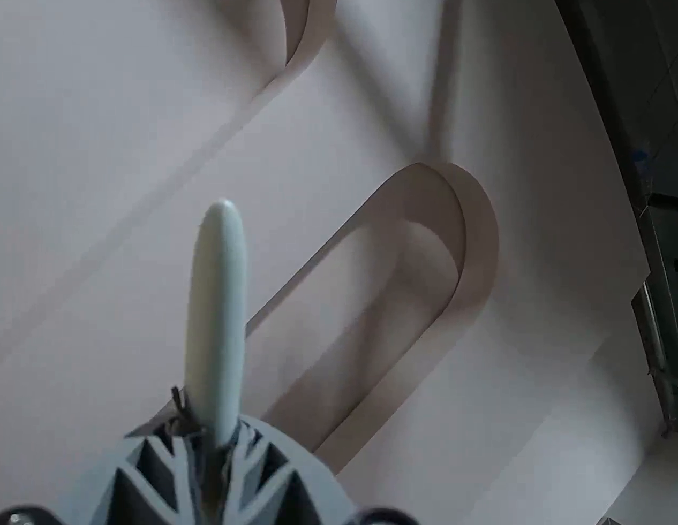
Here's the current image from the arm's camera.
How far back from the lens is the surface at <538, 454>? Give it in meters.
Looks like 3.240 meters.
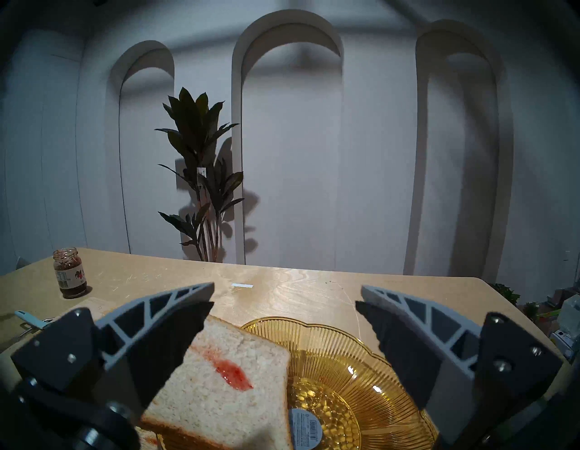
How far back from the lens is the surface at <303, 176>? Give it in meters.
Looks like 1.752 meters.
